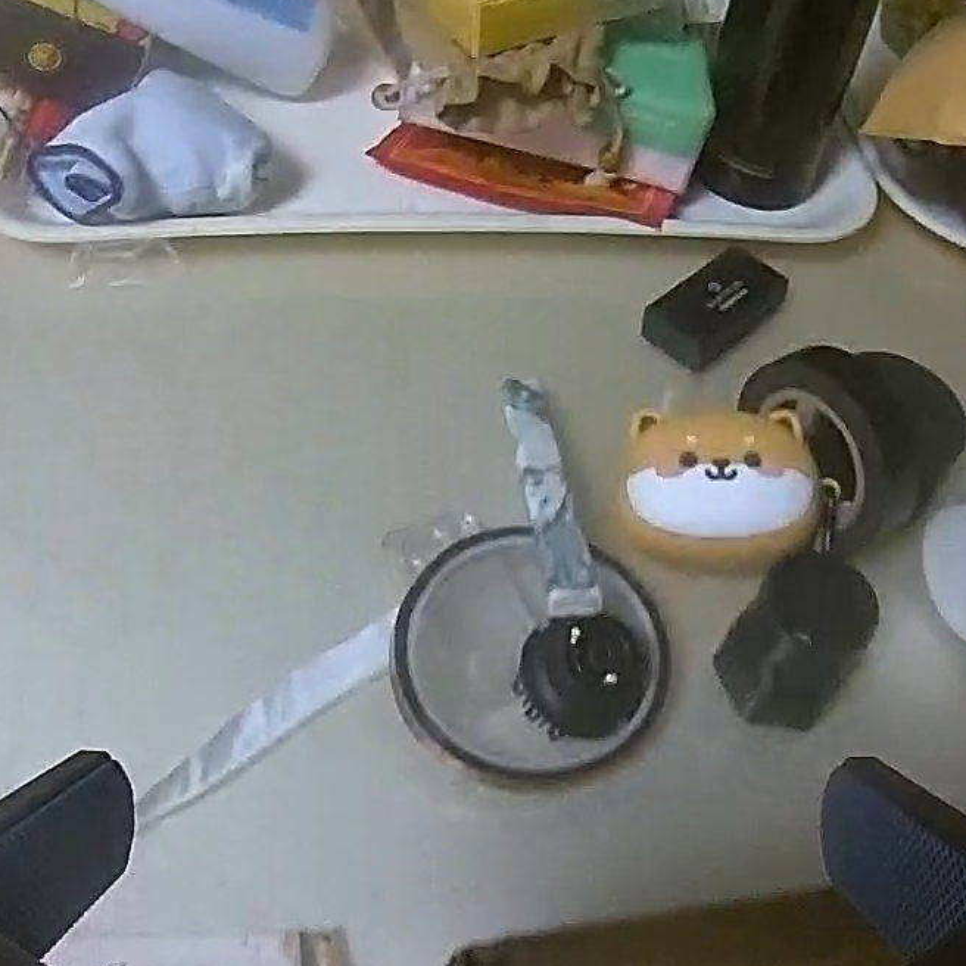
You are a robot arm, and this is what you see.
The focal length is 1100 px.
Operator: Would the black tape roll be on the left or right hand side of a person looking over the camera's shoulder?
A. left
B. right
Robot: B.
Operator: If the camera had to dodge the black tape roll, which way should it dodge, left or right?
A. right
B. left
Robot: B.
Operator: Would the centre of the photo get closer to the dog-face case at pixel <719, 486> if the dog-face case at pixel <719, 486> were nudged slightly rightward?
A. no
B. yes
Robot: A.
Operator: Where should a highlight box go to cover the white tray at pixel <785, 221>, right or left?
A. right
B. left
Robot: A.
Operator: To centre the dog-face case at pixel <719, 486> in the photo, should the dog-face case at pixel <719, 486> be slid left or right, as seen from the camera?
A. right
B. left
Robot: B.
